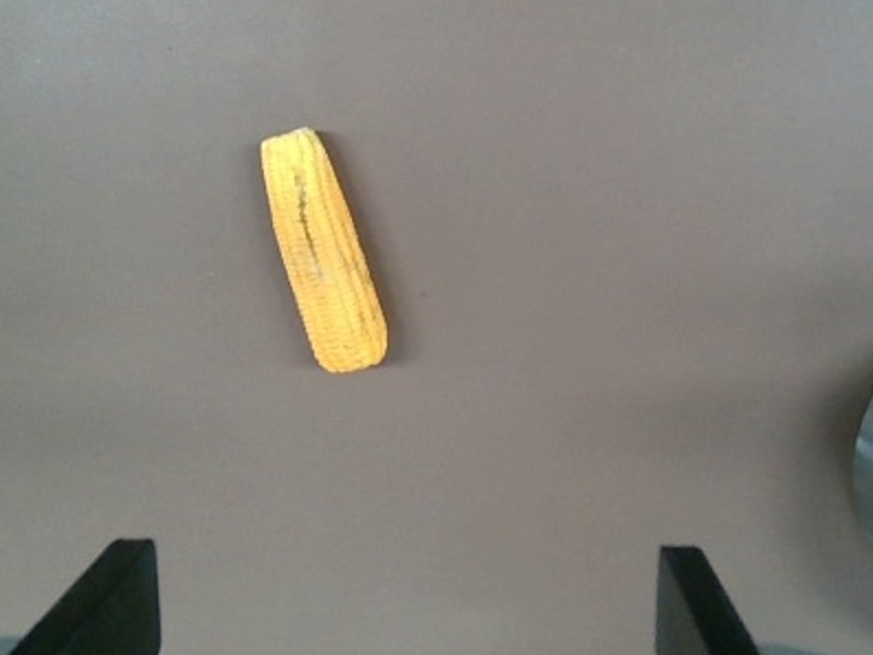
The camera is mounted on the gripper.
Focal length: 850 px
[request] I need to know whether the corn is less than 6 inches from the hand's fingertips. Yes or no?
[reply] No
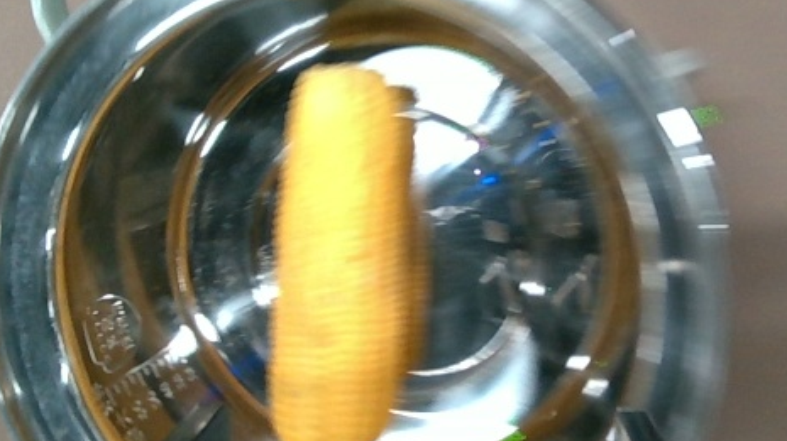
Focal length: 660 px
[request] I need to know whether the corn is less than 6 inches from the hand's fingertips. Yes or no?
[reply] Yes
